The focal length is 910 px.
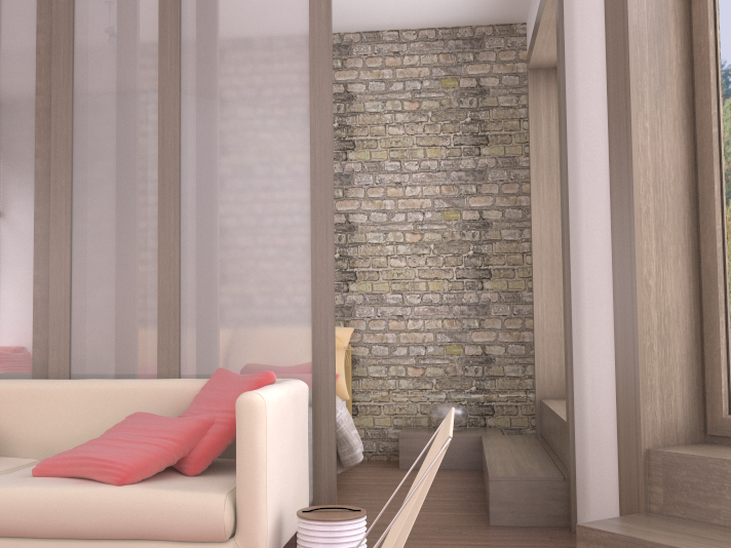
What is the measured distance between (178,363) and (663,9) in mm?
2561

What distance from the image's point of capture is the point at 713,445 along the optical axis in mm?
3654

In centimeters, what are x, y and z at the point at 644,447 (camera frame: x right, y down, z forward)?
(108, 68, 357)

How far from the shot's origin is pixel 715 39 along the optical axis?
3.79 metres

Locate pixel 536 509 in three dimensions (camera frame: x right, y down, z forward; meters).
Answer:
(0.82, 1.14, 4.42)

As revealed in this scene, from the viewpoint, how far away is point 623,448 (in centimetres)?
363

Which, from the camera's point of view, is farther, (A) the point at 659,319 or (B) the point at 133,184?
(B) the point at 133,184

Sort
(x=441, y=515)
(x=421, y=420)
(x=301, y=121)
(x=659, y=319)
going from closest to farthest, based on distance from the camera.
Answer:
(x=659, y=319), (x=301, y=121), (x=441, y=515), (x=421, y=420)

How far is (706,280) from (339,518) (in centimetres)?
185

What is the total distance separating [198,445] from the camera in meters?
3.27

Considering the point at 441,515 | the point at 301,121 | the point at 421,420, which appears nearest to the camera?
the point at 301,121

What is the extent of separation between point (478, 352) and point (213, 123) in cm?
327

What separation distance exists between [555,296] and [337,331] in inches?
62.4

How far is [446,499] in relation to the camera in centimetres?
515

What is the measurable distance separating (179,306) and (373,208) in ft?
9.89

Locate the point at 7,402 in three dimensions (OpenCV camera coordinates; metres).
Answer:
(-1.53, 0.55, 3.85)

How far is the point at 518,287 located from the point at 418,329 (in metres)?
0.80

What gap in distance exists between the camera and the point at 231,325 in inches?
159

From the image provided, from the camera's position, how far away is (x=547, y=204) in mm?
6289

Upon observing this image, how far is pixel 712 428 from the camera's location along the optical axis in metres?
3.73

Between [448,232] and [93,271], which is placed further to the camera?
[448,232]

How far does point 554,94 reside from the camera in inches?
249

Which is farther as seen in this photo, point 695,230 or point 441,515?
point 441,515
